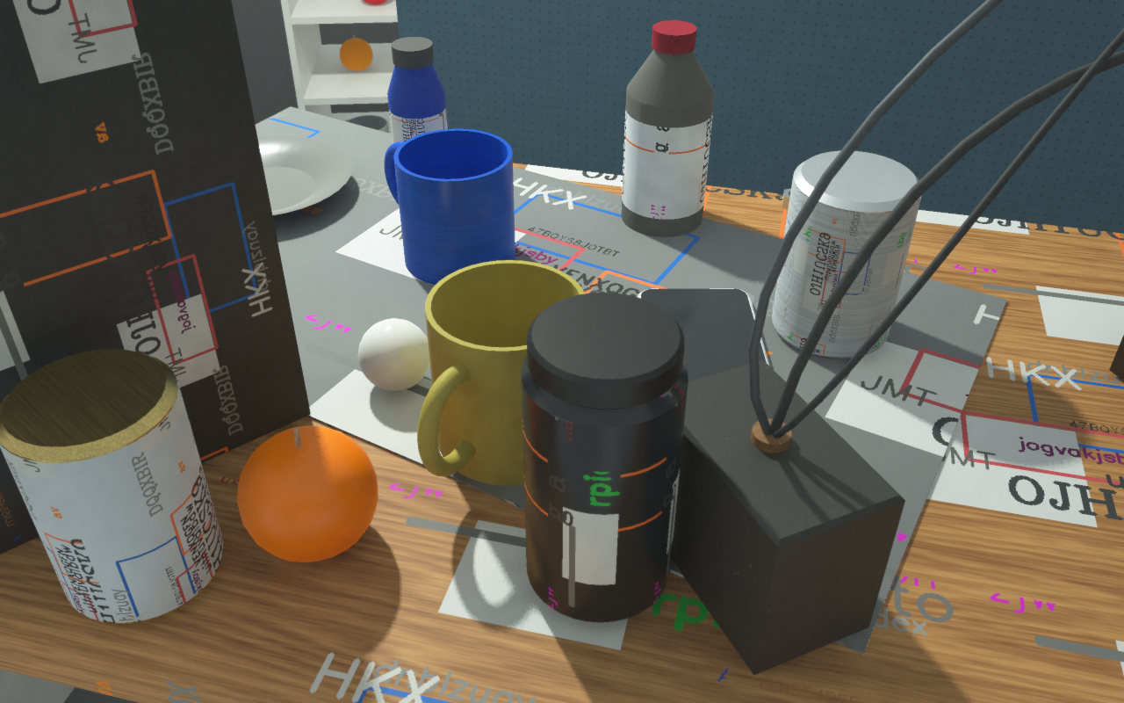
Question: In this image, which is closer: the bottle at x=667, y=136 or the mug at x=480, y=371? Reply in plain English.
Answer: I'd say the mug.

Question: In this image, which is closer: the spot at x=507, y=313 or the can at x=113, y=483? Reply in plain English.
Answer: I'd say the can at x=113, y=483.

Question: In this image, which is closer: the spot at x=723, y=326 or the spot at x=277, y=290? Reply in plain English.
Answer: I'd say the spot at x=277, y=290.

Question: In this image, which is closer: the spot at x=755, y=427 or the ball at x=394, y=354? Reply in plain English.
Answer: I'd say the spot at x=755, y=427.

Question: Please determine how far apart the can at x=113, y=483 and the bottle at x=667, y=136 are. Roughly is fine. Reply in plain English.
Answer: Somewhere around 0.44 meters.

